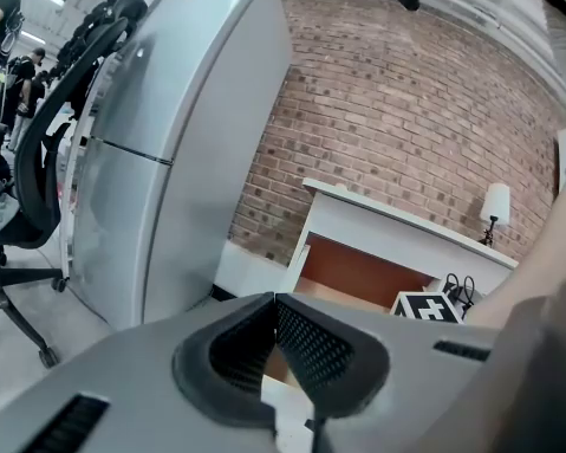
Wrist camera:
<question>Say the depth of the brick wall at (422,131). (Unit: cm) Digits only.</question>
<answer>72.5</answer>
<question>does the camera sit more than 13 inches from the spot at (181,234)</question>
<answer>Yes</answer>
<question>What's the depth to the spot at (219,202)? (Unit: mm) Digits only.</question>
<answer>713</answer>
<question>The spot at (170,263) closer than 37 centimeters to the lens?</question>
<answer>No</answer>
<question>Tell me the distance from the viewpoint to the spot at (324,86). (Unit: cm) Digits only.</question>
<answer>79.8</answer>
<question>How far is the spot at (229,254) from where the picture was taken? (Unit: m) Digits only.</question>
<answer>0.972</answer>
